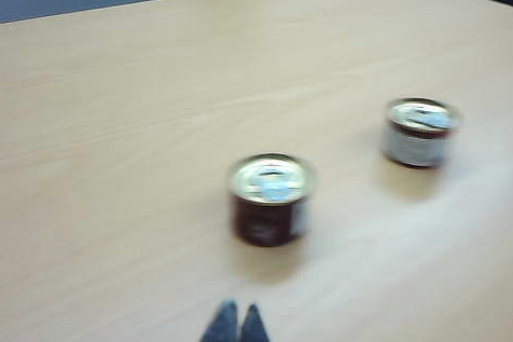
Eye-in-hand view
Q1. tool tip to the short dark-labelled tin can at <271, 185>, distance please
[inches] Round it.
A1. 9 inches

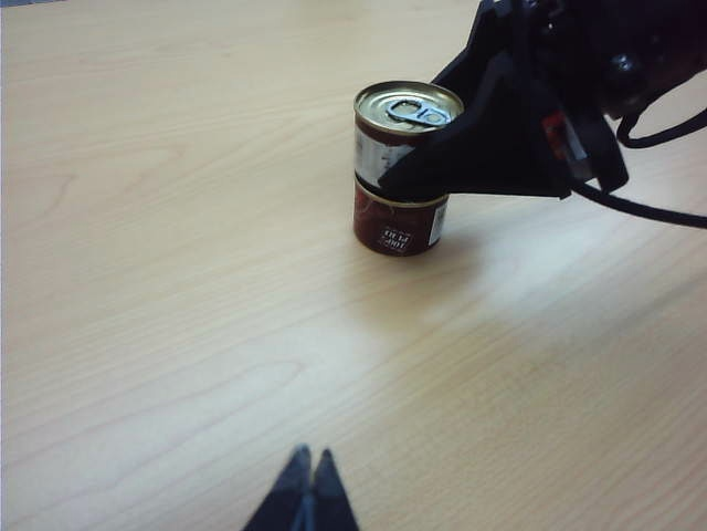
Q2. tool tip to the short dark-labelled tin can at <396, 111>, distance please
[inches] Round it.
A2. 8 inches

